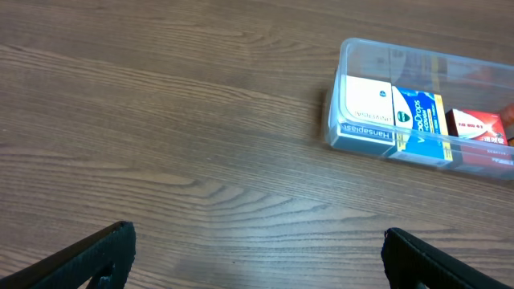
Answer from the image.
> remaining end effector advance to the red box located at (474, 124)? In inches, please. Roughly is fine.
11 inches
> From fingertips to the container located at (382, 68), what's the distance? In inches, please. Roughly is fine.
15 inches
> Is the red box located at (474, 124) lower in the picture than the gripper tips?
No
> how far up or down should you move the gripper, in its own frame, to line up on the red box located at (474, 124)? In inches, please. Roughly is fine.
Down: 3 inches
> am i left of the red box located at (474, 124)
Yes
